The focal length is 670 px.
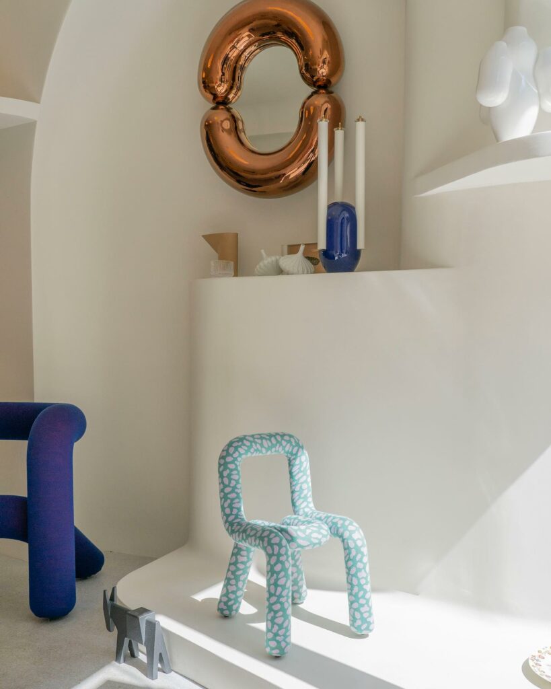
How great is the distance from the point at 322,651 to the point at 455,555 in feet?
1.52

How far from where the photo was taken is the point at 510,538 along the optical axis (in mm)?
1805

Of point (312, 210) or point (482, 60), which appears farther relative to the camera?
point (312, 210)

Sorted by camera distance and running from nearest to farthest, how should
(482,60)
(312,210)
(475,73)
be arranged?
1. (482,60)
2. (475,73)
3. (312,210)

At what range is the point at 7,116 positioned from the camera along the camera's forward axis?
2656 mm

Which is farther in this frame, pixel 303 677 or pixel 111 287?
pixel 111 287

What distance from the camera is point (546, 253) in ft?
5.74

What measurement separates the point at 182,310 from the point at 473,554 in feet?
4.63

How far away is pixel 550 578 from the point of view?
1.77 m

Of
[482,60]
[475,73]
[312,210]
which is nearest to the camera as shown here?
[482,60]

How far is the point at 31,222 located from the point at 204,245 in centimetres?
78

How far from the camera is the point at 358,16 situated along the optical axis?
2.29 meters

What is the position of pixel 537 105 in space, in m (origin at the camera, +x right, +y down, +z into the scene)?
(0.62, -0.57, 1.59)

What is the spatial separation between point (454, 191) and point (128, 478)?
173 centimetres

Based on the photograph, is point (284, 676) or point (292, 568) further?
point (292, 568)

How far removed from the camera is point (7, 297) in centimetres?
291

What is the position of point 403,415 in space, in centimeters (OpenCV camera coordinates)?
(37, 20, 193)

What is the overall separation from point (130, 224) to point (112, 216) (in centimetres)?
9

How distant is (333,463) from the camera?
204 centimetres

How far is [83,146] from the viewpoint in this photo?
279 centimetres

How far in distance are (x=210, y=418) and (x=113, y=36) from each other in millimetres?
1586

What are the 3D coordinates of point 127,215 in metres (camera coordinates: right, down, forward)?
(-0.60, -0.52, 2.74)

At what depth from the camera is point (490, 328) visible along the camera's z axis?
1822 mm
